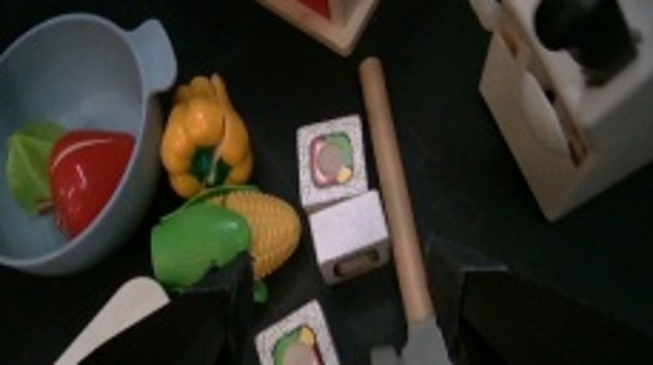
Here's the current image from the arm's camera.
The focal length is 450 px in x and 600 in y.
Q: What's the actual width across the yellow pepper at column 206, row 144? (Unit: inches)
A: The yellow pepper at column 206, row 144 is roughly 1.9 inches across.
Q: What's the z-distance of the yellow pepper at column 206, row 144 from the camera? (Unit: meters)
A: In this image, the depth of the yellow pepper at column 206, row 144 is roughly 0.252 meters.
